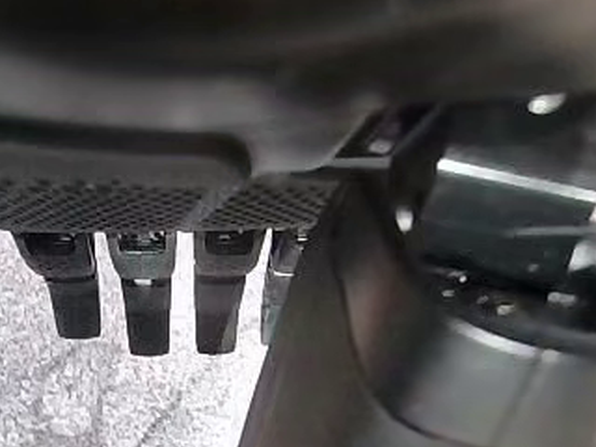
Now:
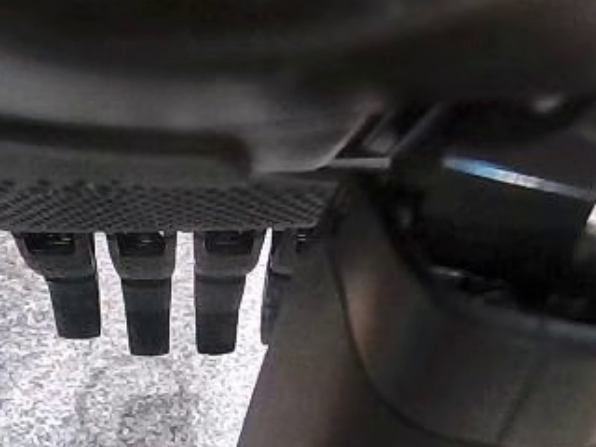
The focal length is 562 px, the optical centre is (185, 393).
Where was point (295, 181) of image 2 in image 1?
on the gripper
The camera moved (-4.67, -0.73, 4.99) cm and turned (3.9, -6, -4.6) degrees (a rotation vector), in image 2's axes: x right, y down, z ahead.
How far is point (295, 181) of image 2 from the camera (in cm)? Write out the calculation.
Match in image 1: it moves with the camera, so can't triangulate
Depth by eye ~ 7.6 cm
